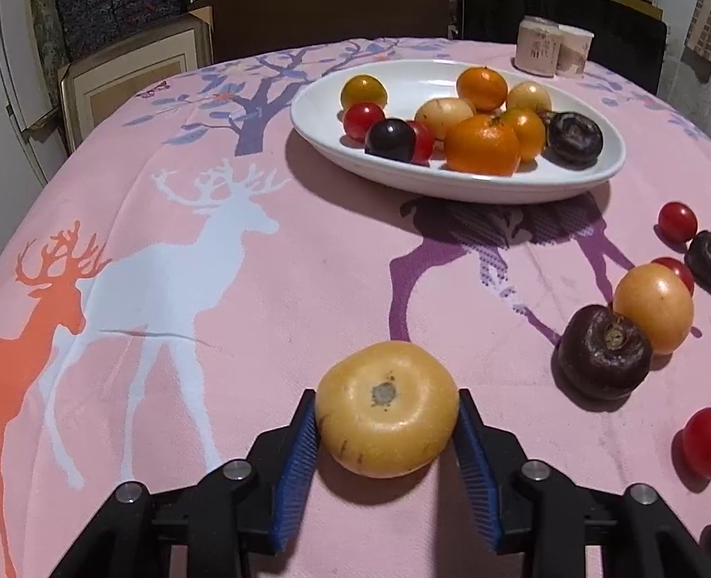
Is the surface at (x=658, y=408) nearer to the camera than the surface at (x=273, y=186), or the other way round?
surface at (x=658, y=408)
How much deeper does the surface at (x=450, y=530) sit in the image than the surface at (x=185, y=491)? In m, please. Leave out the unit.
0.026
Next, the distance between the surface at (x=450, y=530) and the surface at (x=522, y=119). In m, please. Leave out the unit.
0.235
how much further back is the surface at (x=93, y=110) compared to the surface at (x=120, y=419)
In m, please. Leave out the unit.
0.890
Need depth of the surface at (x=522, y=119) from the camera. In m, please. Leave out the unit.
0.210
